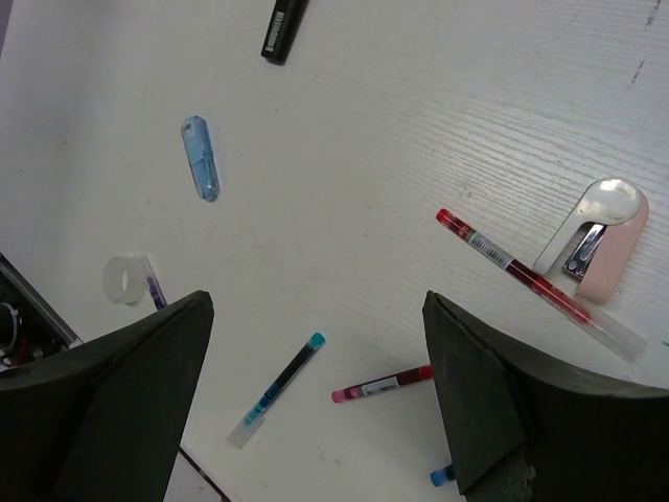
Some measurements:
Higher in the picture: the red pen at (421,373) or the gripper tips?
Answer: The gripper tips.
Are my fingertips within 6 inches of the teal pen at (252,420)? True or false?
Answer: False.
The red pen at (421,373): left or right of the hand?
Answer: right
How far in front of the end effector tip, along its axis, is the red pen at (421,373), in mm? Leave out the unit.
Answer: 36
